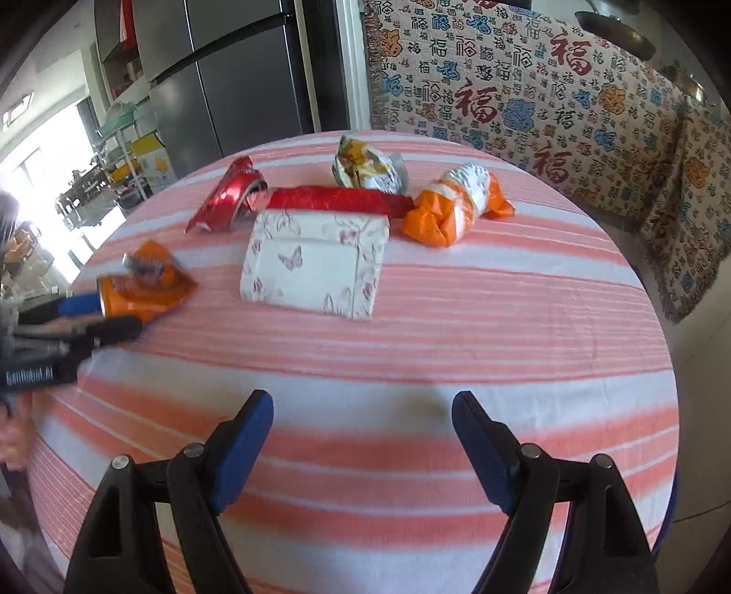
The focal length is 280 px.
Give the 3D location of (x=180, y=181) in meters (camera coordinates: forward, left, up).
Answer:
(0.301, 0.258, 0.185)

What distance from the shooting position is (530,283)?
0.513 ft

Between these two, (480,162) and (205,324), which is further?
(480,162)

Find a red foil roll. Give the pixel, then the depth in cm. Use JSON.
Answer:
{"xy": [338, 199], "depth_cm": 17.1}

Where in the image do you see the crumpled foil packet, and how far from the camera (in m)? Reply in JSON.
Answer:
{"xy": [370, 167], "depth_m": 0.191}

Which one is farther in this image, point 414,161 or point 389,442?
point 414,161

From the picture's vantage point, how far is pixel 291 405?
119 mm

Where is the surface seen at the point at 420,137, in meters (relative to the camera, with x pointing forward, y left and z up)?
(0.324, -0.077, 0.239)

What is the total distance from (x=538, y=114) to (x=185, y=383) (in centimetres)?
82.6

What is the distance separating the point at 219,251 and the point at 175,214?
0.124 metres

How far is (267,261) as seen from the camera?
151 millimetres

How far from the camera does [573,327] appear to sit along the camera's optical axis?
13.4cm

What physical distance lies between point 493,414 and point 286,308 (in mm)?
120

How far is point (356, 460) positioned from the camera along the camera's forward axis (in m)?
0.104

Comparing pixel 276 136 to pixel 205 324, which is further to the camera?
pixel 276 136

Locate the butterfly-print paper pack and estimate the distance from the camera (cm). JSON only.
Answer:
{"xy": [315, 265], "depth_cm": 14.7}

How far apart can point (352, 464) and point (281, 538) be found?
0.148ft

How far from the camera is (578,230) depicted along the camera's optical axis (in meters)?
0.194

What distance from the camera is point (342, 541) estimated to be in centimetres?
8.2

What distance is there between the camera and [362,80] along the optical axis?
55.5cm
